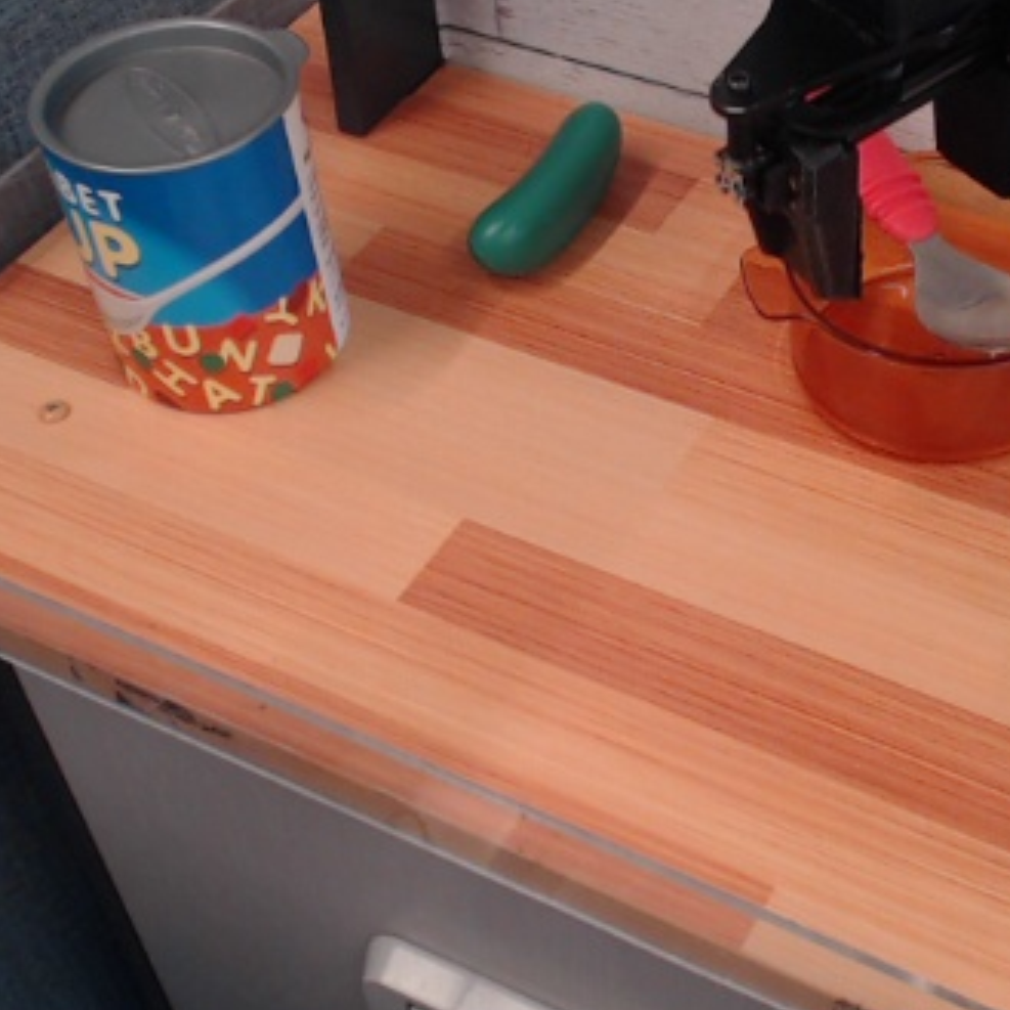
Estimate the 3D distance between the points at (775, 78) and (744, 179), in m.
0.023
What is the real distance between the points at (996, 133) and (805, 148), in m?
0.073
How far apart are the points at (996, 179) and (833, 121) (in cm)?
6.8
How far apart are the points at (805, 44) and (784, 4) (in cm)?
1.4
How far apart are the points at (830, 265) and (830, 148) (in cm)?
3.4
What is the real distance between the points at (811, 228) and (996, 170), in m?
0.070
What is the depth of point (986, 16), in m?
0.421
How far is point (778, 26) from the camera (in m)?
0.394
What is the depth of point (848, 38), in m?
0.390
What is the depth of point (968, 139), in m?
0.454
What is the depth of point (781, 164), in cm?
39.7
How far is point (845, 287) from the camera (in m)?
0.428
